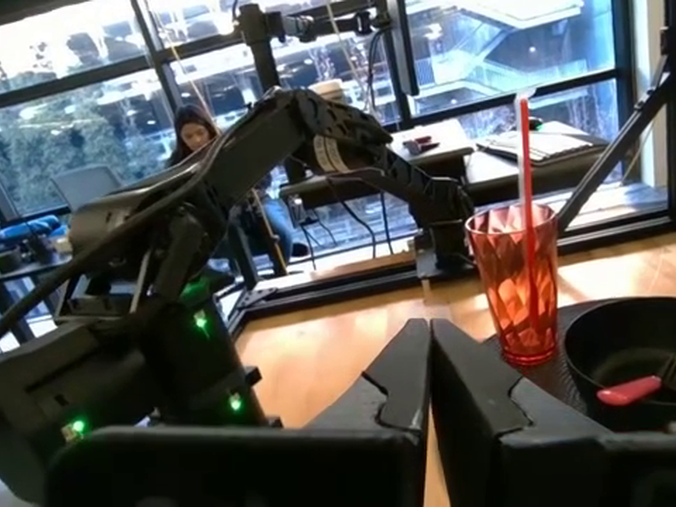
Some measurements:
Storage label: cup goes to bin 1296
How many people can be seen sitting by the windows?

One person

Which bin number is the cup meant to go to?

The cup is meant to go to bin 1296.

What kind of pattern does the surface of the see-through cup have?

The cup has a faceted, diamond-like pattern.

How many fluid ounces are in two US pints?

32 fluid ounces

Please tell me the depth of the pink straw @ x=526, y=155 as seen from the camera. (Unit: feet) Answer in a sentence.

It's 1.2ft away.

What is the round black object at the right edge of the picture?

It is a black bowl.

From where the camera sits, does the spot at pixel x=166, y=131 lie nearer than the spot at pixel x=442, y=227? Yes or no?

No

